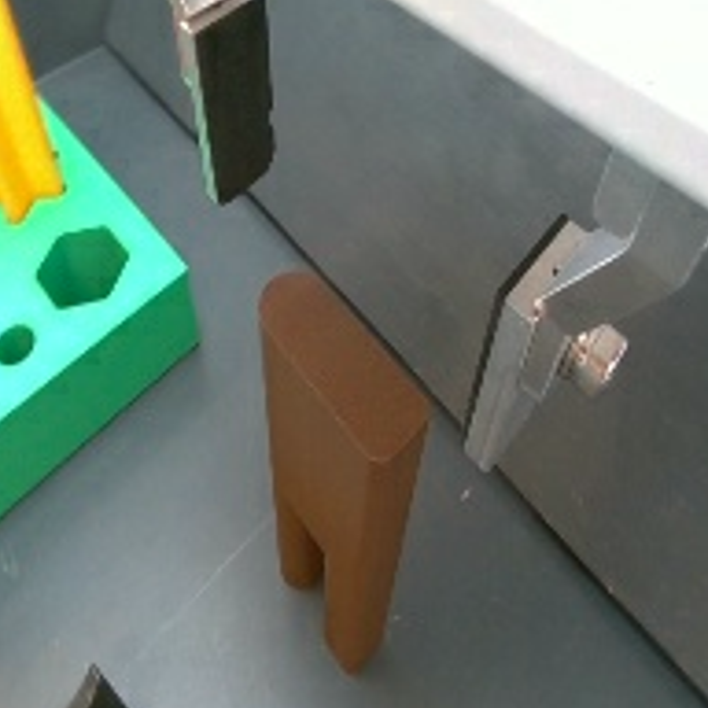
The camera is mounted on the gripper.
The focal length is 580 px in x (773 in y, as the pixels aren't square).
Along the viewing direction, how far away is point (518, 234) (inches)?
Maybe 12.9 inches.

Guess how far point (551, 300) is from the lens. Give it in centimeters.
Approximately 11.0 centimeters.

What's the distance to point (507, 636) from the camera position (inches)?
11.5 inches from the camera.

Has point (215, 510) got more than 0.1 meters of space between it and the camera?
Yes.

